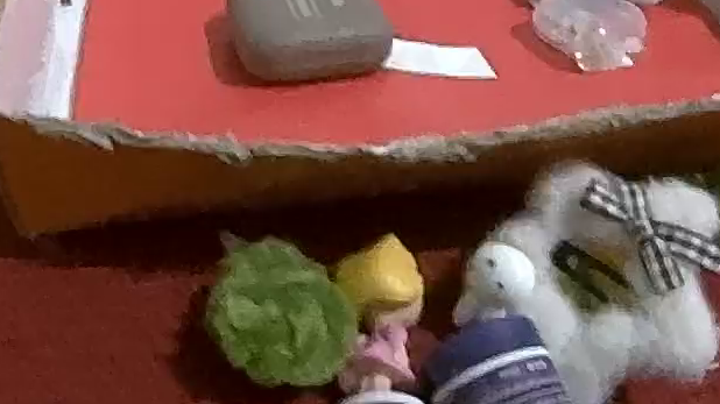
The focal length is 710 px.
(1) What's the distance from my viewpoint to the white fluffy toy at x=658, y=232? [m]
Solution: Approximately 0.152 metres.
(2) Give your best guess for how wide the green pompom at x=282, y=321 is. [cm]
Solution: Approximately 3.2 centimetres.
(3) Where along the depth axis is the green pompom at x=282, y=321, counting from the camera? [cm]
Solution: Approximately 14.3 centimetres.
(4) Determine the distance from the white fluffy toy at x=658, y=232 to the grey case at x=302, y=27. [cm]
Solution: Approximately 11.9 centimetres.
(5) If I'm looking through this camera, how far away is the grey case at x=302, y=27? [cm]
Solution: Approximately 20.8 centimetres.
